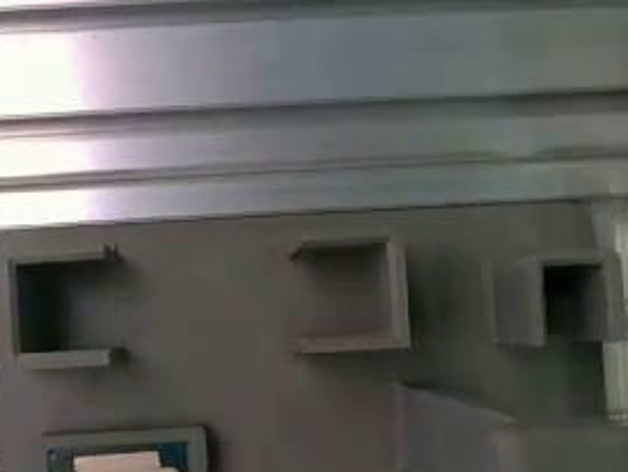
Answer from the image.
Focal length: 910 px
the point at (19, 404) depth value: 30.9 centimeters
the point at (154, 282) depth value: 31.9 centimeters
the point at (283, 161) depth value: 33.4 centimeters
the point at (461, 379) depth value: 32.9 centimeters
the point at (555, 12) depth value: 35.1 centimeters
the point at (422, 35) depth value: 34.4 centimeters
